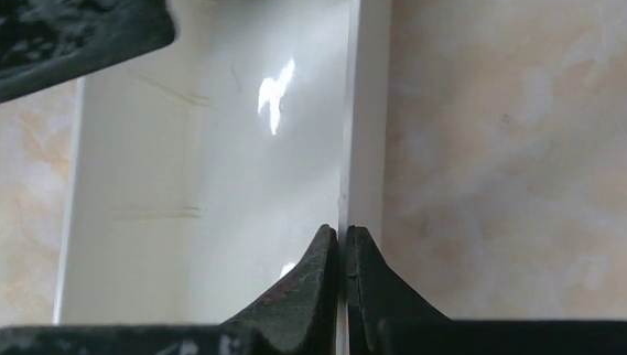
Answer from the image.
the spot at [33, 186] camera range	0.27m
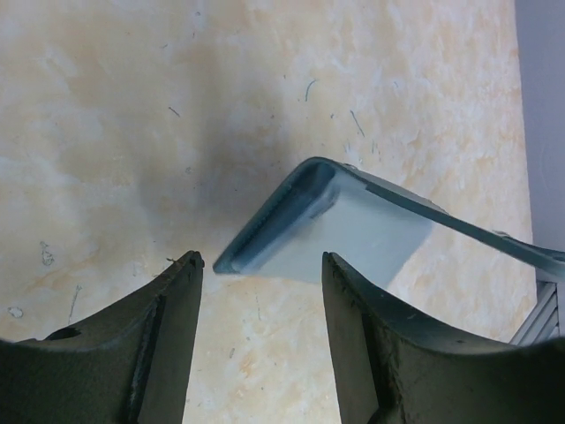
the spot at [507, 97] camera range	0.50m
